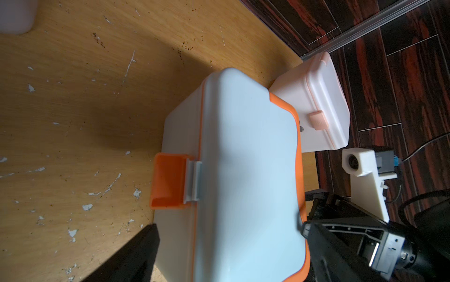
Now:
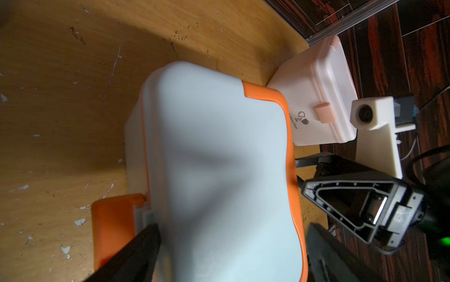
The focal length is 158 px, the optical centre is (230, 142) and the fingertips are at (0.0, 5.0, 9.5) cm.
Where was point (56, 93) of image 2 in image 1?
[76, 88]
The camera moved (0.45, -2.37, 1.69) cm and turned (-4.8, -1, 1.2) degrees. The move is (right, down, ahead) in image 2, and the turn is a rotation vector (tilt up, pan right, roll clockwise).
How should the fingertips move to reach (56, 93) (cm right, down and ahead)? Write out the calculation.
In image 1: (76, 88)
Lens distortion: small
With the camera's turn undone = (76, 88) rotated by (4.8, 1, -1.2) degrees = (75, 77)
Parallax in x = 75 - 56 = 19 px
Pixels from centre = 75 - 230 = -155 px
Depth = (focal length * move right - pixels from centre * move ahead) / parallax = (158 * 0.45 - (-155) * 1.69) / 19 = (71.1 - (-261.95)) / 19 = 333.05 / 19 = 17.5 cm
Right of the camera ≈ -19.4 cm
Down from the camera ≈ -5.1 cm
From the fingertips = (right, down, depth) - fingertips = (-19.4, -5.1, 17.5) - (0.0, 5.0, 9.5) = (-19.4, -10.1, 8.0) cm
Between the fingers? no
